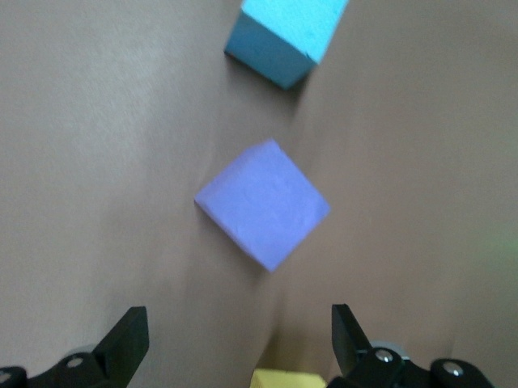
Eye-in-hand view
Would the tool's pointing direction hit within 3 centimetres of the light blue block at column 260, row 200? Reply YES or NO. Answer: NO
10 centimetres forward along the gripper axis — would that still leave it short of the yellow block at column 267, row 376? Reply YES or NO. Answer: NO
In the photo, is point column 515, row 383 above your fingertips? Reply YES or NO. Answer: NO
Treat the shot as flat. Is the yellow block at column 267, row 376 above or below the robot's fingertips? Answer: below
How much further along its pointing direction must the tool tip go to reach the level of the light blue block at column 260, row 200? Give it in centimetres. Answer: around 3.8 centimetres
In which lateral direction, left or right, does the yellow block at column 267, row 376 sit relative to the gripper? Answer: right
